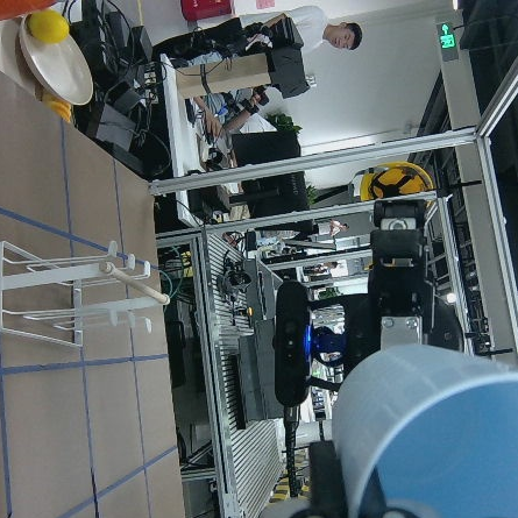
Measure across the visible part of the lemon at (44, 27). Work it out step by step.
Real size ≈ 7.5 cm
Opposite edges: (29, 30), (67, 23)
Size in pixels = √((67 - 29)² + (30 - 23)²) = 39 px
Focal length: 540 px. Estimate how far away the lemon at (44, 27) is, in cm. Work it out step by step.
Depth = focal length × real size / size in pixels = 540 × 7.5 / 39 = 103.8 cm
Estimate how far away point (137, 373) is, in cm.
124.1
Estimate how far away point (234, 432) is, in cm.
207.5
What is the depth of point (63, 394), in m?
0.917
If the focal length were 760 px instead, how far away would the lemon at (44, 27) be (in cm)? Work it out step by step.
Depth = focal length × real size / size in pixels = 760 × 7.5 / 39 = 146.2 cm
